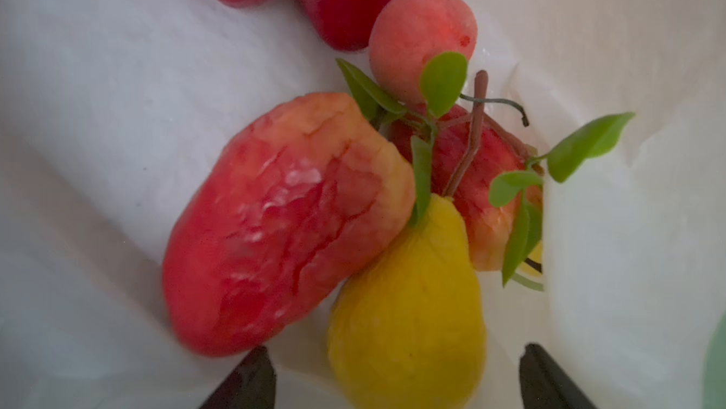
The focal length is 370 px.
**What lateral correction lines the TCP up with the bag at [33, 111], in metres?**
Close to 0.088 metres left.

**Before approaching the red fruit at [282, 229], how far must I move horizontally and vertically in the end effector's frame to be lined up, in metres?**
It's 0.027 metres left and 0.033 metres up in the gripper's frame.

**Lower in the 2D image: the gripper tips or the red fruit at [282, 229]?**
The gripper tips are lower in the 2D image.

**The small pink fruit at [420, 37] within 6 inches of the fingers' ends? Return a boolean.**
true

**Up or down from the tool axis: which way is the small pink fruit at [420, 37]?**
It's up in the gripper's frame.

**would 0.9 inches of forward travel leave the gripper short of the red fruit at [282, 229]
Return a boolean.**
false

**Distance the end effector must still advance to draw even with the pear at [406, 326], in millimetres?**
Close to 10 millimetres.

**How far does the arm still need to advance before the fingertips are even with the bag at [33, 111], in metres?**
The bag at [33, 111]: 0.024 metres.

